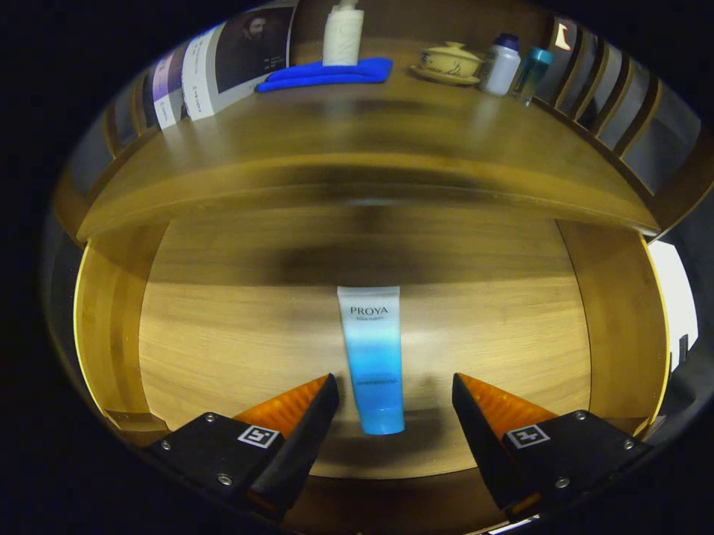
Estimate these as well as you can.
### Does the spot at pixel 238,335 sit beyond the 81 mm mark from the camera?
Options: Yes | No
Yes

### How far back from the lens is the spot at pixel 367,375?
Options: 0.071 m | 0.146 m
0.146 m

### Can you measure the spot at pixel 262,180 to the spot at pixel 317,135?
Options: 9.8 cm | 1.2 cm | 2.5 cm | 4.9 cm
4.9 cm

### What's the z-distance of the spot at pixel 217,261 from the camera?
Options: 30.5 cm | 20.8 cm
20.8 cm

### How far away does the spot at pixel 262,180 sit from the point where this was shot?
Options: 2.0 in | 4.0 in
4.0 in

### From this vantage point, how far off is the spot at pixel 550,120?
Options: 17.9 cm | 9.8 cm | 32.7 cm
17.9 cm

